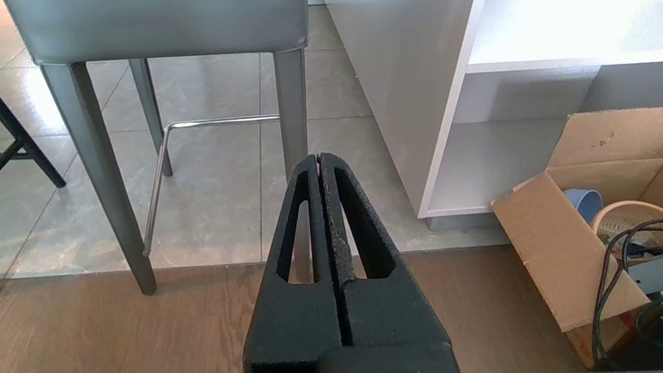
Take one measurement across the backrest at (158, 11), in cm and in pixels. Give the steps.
True size ≈ 38.5 cm
Endpoints: (9, 11), (306, 11)
Size in the image = 306 - 9 = 297 px
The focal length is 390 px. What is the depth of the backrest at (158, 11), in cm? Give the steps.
Depth = focal length · true size / size in the image = 390 · 38.5 / 297 = 50.6 cm
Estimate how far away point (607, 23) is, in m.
0.735
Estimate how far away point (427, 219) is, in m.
0.986
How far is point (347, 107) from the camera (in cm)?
143.6
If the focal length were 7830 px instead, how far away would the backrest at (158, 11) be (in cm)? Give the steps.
Depth = focal length · true size / size in the image = 7830 · 38.5 / 297 = 1015.0 cm
